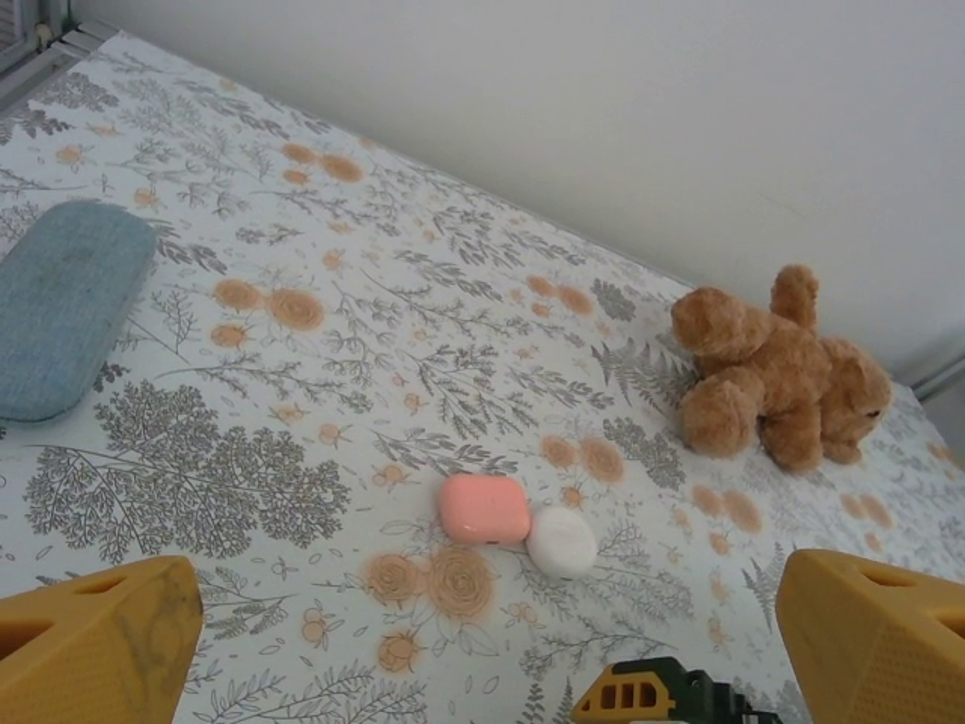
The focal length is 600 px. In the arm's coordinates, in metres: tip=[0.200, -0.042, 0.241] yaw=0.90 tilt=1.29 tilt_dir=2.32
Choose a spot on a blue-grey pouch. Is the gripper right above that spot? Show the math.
Blue-grey pouch: at (61, 302)
Going straight down, the gripper lands: below the picture
Gap right in the picture ≈ -0.155 m
Gap up in the picture ≈ 0.202 m
Picture right, in the arm's axes = (cos(yaw), sin(yaw)) = (cos(0.90), sin(0.90)) = (0.622, 0.783)
Picture up, in the arm's axes = (-sin(yaw), cos(yaw)) = (-0.783, 0.622)
Move = gap right * picture right + gap up * picture up = -0.155 * (0.622, 0.783) + 0.202 * (-0.783, 0.622) = (-0.255, 0.004) m
Target = tip + move = (0.200, -0.042) + (-0.255, 0.004) = (-0.055, -0.038) m
Length of the move = sqrt((-0.255)^2 + 0.004^2) = 0.255 m
Lined up (within 0.02 m)? 0.255 >= 0.02, so no
